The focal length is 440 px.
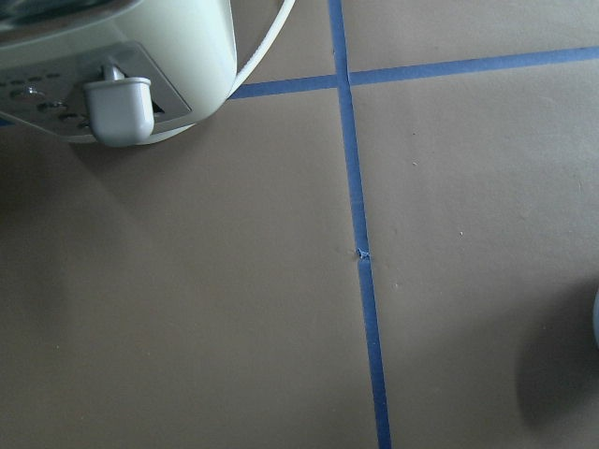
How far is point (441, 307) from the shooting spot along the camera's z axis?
0.332 meters

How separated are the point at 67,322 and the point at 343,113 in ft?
0.850

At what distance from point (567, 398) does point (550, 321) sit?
0.062 meters

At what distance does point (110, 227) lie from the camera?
1.064 ft

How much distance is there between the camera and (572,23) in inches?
12.98

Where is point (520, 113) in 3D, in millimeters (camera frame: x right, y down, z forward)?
(168, -86, 330)

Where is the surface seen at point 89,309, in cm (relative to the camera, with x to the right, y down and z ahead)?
(-15.7, 6.1, 32.5)

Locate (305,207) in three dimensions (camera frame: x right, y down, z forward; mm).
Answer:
(4, -15, 328)

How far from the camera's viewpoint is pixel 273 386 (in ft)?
1.081

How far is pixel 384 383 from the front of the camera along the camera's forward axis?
331 millimetres

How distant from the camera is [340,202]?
1.077ft

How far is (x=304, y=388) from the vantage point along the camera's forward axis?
1.083 ft

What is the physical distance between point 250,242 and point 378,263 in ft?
0.322

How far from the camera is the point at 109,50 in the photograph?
6.67 inches

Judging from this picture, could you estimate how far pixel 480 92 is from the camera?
0.329 meters

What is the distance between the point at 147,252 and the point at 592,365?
35.2 cm

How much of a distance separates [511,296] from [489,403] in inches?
3.33

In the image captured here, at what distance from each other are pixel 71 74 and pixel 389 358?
27.6cm
